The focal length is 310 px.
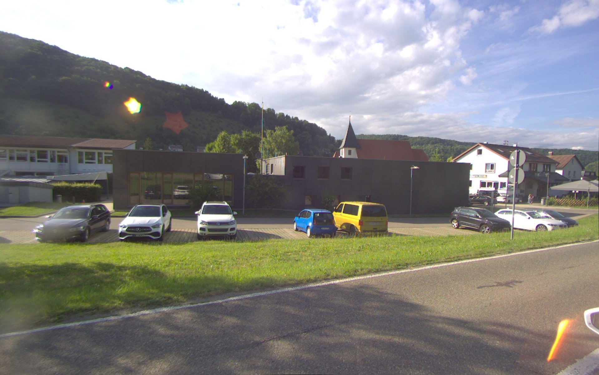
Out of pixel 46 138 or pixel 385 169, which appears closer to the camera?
pixel 385 169

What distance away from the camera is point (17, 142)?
1536 inches

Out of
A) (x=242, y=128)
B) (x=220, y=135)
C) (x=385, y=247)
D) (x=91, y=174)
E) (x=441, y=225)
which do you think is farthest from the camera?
(x=242, y=128)

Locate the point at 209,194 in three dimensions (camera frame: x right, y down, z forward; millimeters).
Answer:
(-7759, 419, 25834)

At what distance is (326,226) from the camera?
56.6 feet

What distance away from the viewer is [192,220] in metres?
21.0

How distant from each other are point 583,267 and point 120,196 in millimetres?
28498

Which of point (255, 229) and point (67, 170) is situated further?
point (67, 170)

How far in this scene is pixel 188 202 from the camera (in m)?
27.1

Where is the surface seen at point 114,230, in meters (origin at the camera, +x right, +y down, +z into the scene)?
(-9.99, 2.07, 16.40)

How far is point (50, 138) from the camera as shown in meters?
43.1

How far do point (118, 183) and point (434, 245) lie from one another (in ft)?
82.7

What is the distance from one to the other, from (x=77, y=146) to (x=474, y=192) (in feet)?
201

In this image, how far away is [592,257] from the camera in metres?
7.23

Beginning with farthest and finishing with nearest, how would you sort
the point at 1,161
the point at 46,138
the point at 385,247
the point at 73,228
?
1. the point at 46,138
2. the point at 1,161
3. the point at 73,228
4. the point at 385,247

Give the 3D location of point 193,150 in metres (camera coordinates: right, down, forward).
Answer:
(-9.51, -3.28, 27.03)

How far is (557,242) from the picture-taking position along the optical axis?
9.34m

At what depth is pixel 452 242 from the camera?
9.90m

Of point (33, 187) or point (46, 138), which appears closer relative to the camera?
point (33, 187)

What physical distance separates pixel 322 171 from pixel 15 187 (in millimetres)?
28530

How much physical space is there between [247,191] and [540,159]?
190ft

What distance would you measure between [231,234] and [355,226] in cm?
673

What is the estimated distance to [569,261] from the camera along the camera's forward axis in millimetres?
6621
